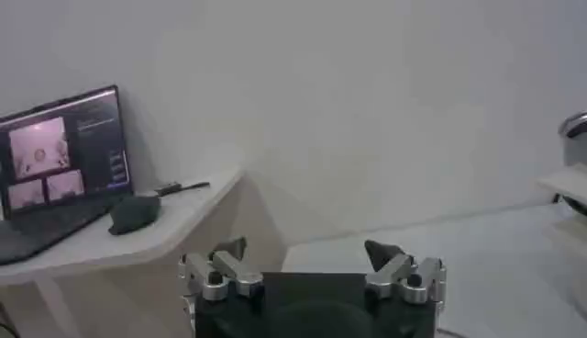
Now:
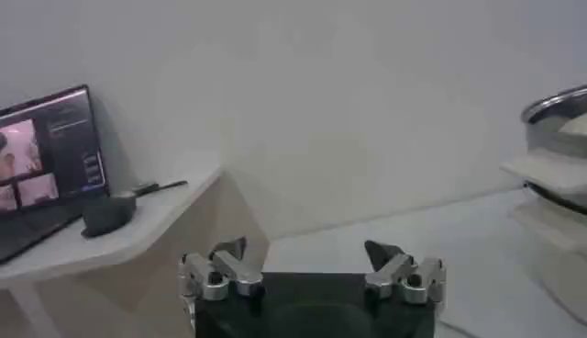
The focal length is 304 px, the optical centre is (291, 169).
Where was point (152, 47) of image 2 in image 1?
[180, 50]
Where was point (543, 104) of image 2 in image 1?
[582, 118]
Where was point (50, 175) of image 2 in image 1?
[77, 172]
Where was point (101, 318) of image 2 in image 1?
[118, 313]
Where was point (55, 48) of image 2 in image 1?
[88, 49]
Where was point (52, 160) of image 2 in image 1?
[80, 157]
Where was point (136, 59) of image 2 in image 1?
[163, 61]
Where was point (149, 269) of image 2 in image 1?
[167, 268]
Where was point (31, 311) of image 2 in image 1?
[53, 302]
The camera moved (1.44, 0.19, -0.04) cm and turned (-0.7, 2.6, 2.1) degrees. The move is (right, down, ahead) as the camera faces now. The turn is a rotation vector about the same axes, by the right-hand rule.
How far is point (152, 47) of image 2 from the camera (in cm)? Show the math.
Match in image 1: (180, 50)
Lens distortion: small
Corrected for the turn = (180, 50) rotated by (0.7, -2.6, -2.1) degrees = (159, 48)
Disparity in x = 159 - 152 = 7 px, too small to triangulate
Estimated depth: about 61.4 cm
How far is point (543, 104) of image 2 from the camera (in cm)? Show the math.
Match in image 1: (582, 118)
Lens distortion: small
Corrected for the turn = (582, 118) rotated by (0.7, -2.6, -2.1) degrees = (555, 106)
Disparity in x = 555 - 543 = 12 px
Pixels from centre = 555 - 291 = 264 px
Depth = (focal length * move right - pixels from centre * move ahead) / disparity = (304 * 1.44 - 264 * (-0.04)) / 12 = (437.76 - (-10.56)) / 12 = 448.32 / 12 = 37.4 cm
